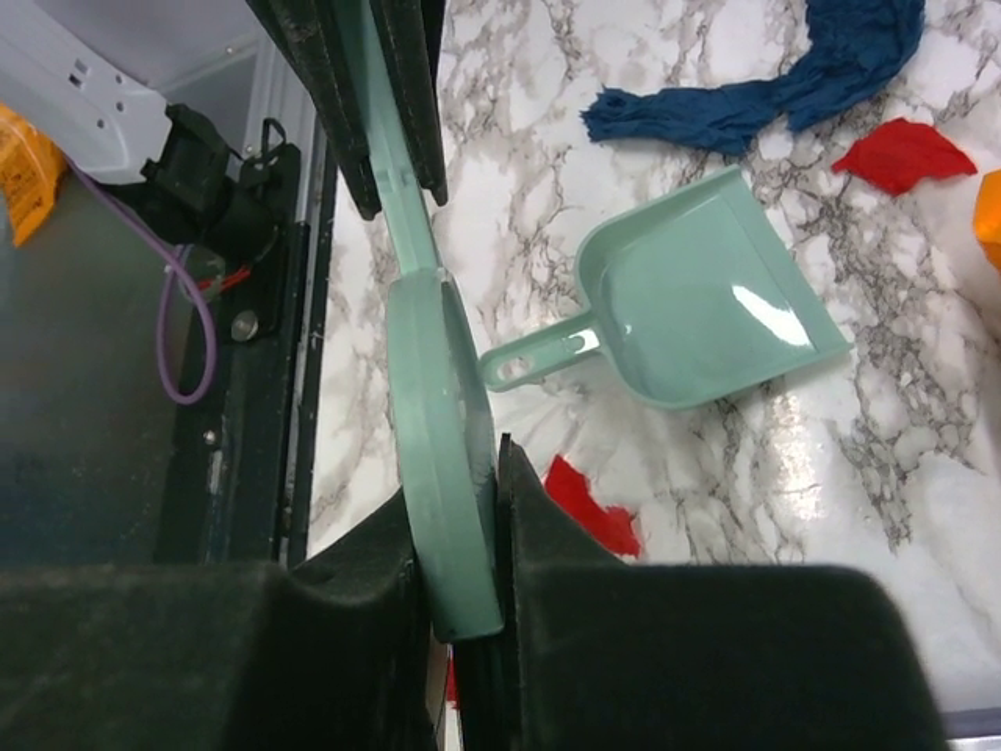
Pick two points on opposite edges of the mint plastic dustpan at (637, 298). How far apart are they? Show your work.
True size: about 13.1 cm
Edge pixels: (605, 224), (686, 407)
Apparent size = sqrt((686 - 605)^2 + (407 - 224)^2) = 200 px
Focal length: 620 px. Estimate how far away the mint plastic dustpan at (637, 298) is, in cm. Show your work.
Depth = focal length * true size / apparent size = 620 * 13.1 / 200 = 40.6 cm
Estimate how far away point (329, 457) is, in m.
0.472
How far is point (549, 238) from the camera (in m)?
0.449
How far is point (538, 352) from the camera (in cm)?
38.7
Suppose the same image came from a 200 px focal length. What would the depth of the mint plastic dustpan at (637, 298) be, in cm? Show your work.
Depth = focal length * true size / apparent size = 200 * 13.1 / 200 = 13.1 cm
